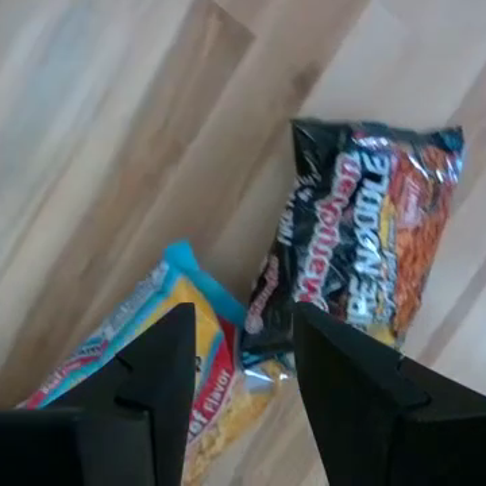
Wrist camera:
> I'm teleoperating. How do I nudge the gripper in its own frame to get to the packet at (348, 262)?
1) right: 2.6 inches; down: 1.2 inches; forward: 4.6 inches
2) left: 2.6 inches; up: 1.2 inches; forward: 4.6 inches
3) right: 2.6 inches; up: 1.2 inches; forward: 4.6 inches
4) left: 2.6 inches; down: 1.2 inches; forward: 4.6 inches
1
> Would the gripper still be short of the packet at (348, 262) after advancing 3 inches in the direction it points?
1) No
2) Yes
2
